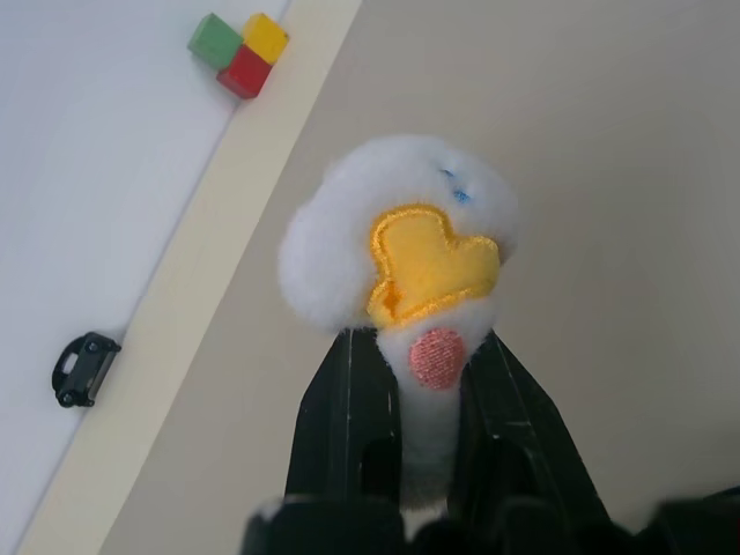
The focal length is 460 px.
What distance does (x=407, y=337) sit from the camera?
68 millimetres

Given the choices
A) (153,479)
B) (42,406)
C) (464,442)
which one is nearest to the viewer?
(464,442)

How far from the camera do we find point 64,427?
0.536m

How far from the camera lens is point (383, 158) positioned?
3.13 inches

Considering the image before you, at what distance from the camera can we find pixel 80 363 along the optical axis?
52.2 cm

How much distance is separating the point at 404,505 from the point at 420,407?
0.68 inches

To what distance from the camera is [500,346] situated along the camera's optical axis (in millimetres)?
74

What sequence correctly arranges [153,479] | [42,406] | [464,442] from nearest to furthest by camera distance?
1. [464,442]
2. [153,479]
3. [42,406]

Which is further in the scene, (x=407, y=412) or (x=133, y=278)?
(x=133, y=278)

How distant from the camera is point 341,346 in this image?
75 millimetres

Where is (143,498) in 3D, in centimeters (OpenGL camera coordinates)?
(-19.2, -18.5, -38.1)

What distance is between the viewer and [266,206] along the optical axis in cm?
43.7

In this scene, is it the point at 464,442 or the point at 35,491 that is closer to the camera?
the point at 464,442

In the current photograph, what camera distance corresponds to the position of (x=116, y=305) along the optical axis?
1.809 feet

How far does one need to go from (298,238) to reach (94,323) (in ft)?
1.842

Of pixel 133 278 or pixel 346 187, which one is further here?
pixel 133 278

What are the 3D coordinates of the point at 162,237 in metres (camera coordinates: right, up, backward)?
(-0.264, 0.053, -0.574)

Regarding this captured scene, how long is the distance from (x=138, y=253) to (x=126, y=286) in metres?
0.042

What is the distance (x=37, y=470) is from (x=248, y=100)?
51.9cm

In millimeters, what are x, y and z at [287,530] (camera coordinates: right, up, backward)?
(-9, -28, -50)

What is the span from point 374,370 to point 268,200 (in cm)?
39.4

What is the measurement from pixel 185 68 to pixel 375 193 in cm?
58.2

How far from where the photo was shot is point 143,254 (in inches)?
22.17
